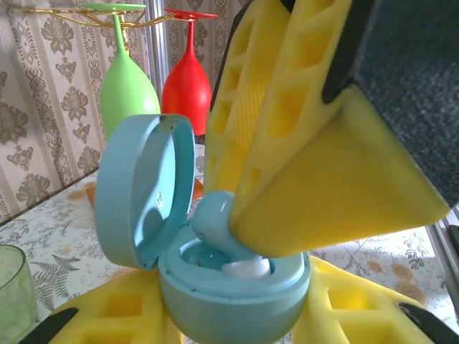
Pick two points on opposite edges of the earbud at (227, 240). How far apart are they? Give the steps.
Actual span ~ 2.3 cm
Edges: (204, 196), (248, 279)
Apparent span = sqrt((248 - 204)**2 + (279 - 196)**2) = 94 px
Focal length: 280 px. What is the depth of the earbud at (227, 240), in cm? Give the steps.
Depth = focal length * actual span / apparent span = 280 * 2.3 / 94 = 6.9 cm
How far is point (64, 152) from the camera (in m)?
0.59
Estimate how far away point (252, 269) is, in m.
0.06
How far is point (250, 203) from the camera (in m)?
0.06
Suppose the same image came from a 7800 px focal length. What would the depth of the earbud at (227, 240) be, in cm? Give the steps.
Depth = focal length * actual span / apparent span = 7800 * 2.3 / 94 = 190.9 cm
